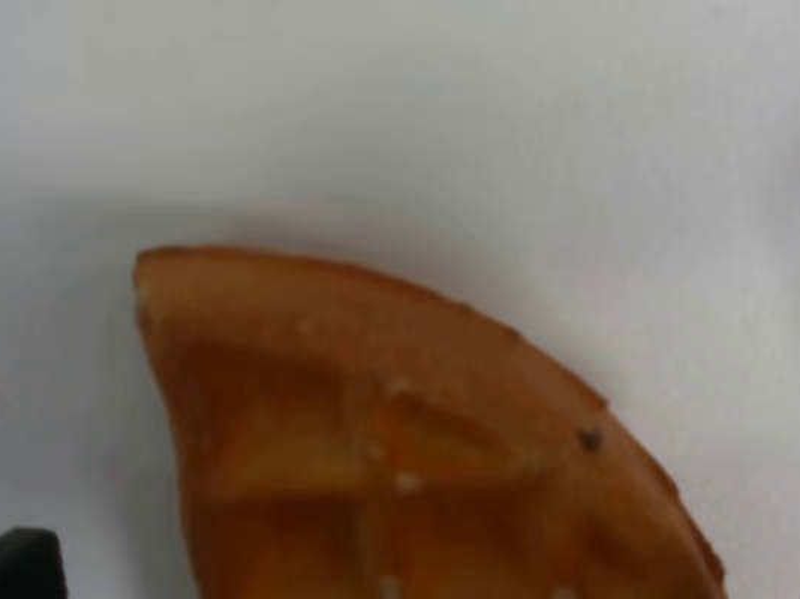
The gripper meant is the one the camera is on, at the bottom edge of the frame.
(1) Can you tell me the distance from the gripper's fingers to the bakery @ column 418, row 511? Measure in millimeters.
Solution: Roughly 17 mm.
